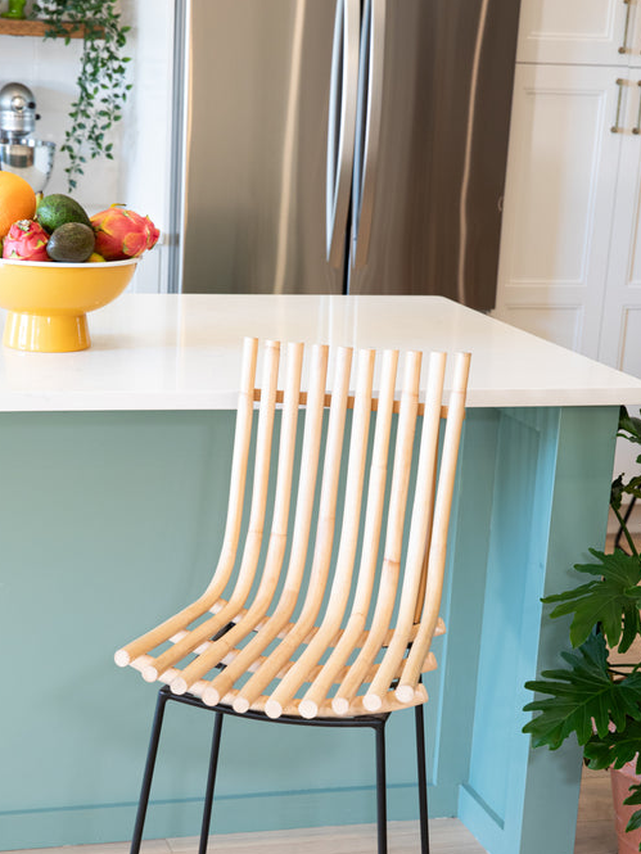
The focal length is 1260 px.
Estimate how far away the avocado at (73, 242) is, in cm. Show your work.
Edges: (47, 243), (95, 243)
Actual span: about 6.9 cm
Span in pixels = 95 - 47 = 48 px
Distance from the camera = focal length * actual span / span in pixels = 1260 * 6.9 / 48 = 181.1 cm
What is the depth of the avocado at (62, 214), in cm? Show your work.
Edges: (36, 217), (89, 217)
Actual span: about 7.8 cm
Span in pixels = 89 - 36 = 53 px
Distance from the camera = focal length * actual span / span in pixels = 1260 * 7.8 / 53 = 185.4 cm
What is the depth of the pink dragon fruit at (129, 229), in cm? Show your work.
Edges: (94, 232), (160, 232)
Actual span: about 9.9 cm
Span in pixels = 160 - 94 = 66 px
Distance from the camera = focal length * actual span / span in pixels = 1260 * 9.9 / 66 = 189.0 cm
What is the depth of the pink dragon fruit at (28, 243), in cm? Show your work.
Edges: (3, 241), (48, 241)
Actual span: about 6.6 cm
Span in pixels = 48 - 3 = 45 px
Distance from the camera = focal length * actual span / span in pixels = 1260 * 6.6 / 45 = 184.8 cm
